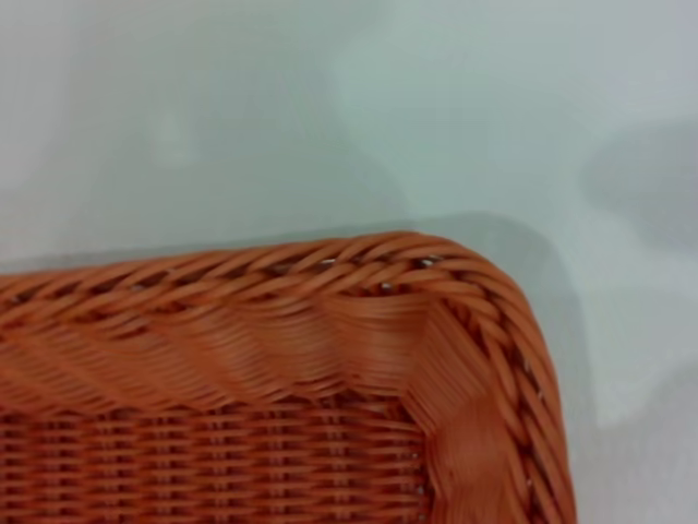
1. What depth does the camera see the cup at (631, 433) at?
I can't find the cup in this picture.
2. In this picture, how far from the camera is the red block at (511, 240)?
The camera can't see the red block from here.
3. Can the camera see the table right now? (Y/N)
Y.
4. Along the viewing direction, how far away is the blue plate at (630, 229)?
I don't see a blue plate.
